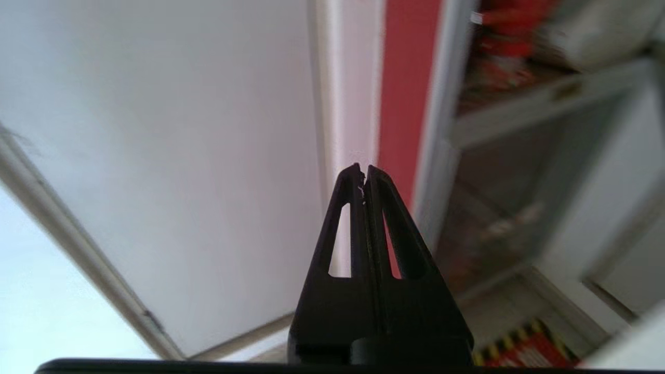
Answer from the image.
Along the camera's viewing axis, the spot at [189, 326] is 893 mm out.
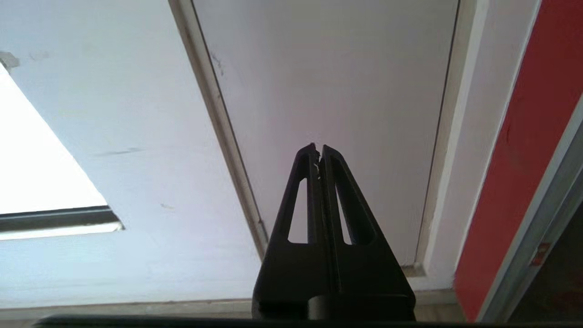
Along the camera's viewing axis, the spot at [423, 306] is 1086 mm out.
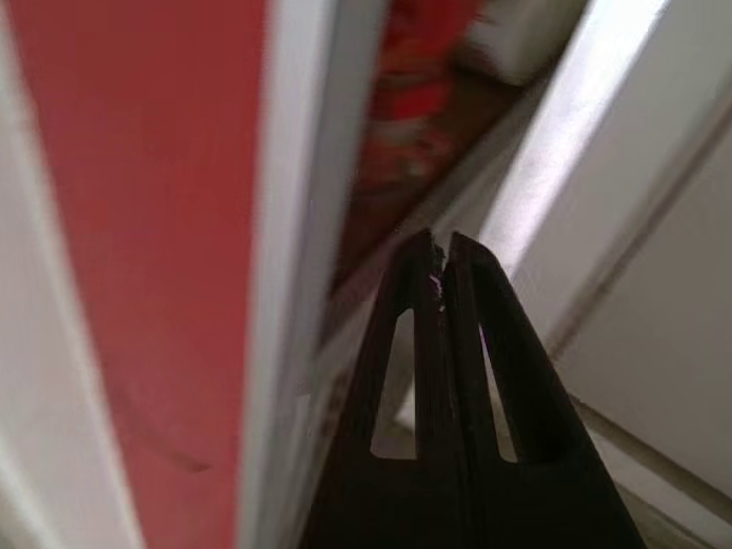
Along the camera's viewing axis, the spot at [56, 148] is 367 mm out.
